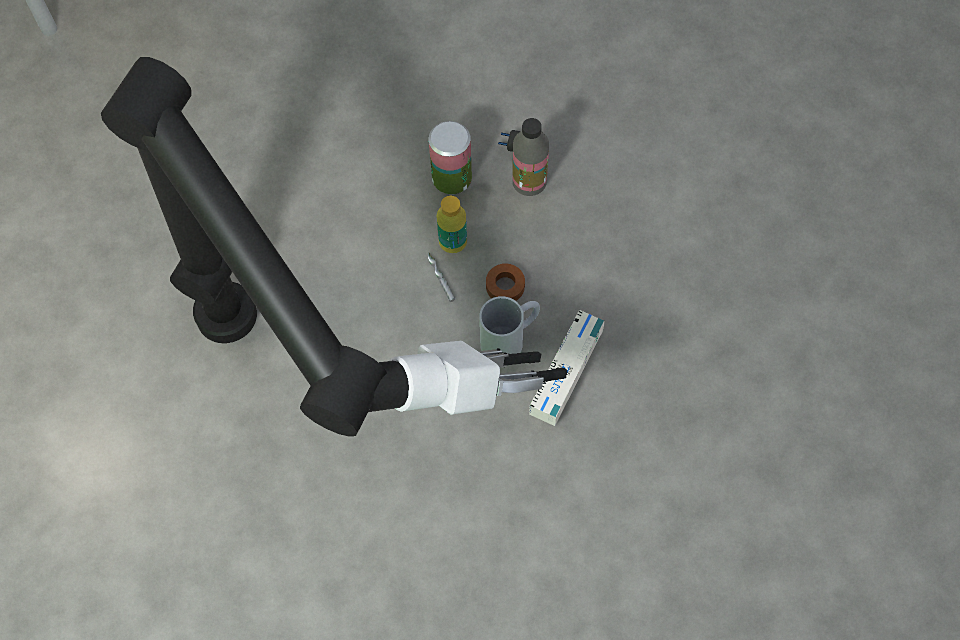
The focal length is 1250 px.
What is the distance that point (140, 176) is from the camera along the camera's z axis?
2.074 metres

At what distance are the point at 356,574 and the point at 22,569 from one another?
1.578ft

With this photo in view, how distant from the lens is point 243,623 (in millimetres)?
1752

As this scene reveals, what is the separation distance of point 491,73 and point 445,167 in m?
0.269

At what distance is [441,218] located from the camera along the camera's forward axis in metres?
1.927

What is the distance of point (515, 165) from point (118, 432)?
2.429ft

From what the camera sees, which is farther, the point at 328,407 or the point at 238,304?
the point at 238,304

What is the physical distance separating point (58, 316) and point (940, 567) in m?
1.381

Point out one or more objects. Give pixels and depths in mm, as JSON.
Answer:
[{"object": "box", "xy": [571, 359], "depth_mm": 1879}, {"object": "bottle", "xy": [451, 225], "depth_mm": 1928}]

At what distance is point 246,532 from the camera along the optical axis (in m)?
1.809

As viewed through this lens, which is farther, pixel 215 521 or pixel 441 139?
pixel 441 139

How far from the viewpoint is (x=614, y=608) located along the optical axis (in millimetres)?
1754

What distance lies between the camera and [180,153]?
1.400m

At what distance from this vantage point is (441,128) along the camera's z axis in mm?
1962

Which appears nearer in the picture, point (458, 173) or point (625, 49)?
point (458, 173)

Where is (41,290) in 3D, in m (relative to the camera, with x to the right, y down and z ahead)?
(-0.699, -0.047, 1.984)

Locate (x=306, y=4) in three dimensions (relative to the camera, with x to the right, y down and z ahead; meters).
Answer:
(-0.310, -0.564, 2.226)

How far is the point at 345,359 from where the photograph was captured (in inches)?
54.98
